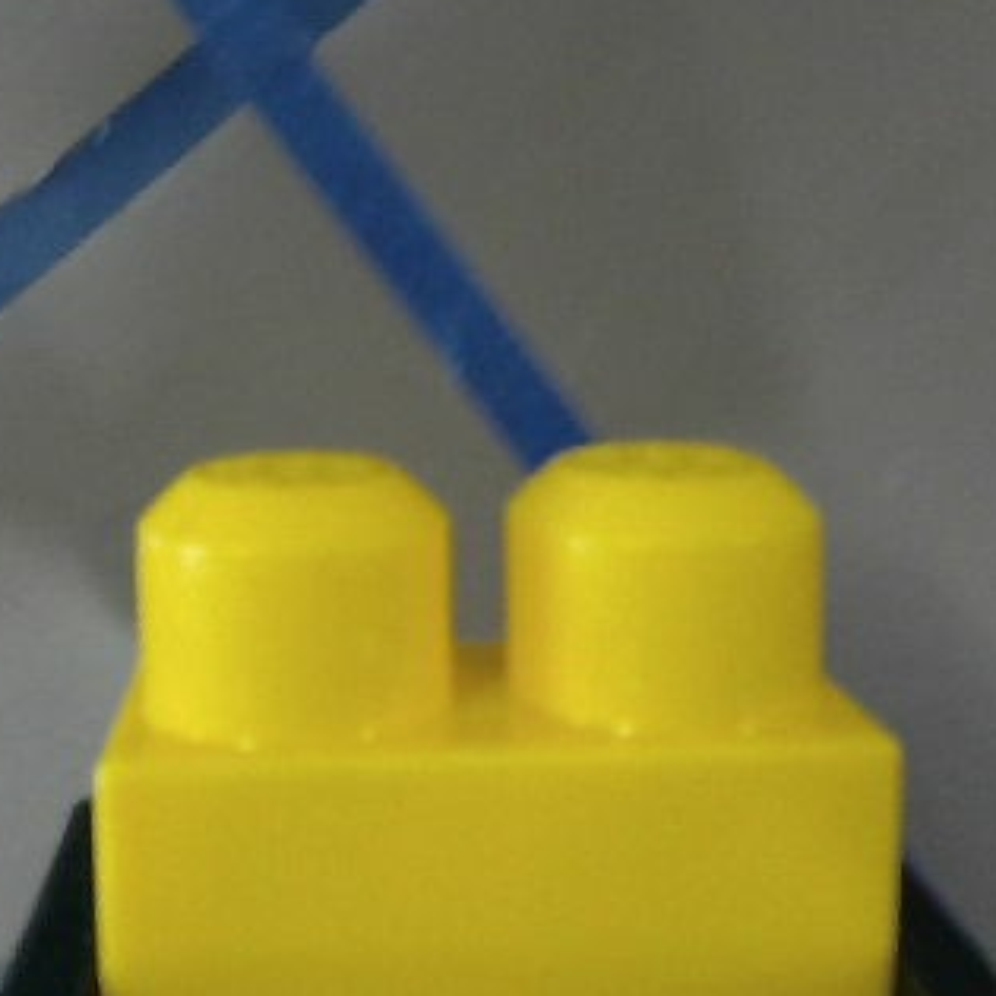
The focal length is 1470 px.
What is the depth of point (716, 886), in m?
0.12
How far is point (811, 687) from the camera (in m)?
0.12
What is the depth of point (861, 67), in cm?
18.9
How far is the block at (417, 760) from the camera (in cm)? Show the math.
Physical size ≈ 6.4 cm
Endpoints: (102, 760), (902, 760)
Size in the image = 902 - 102 = 800 px
Distance = focal length × physical size / size in the image = 1470 × 6.4 / 800 = 11.8 cm
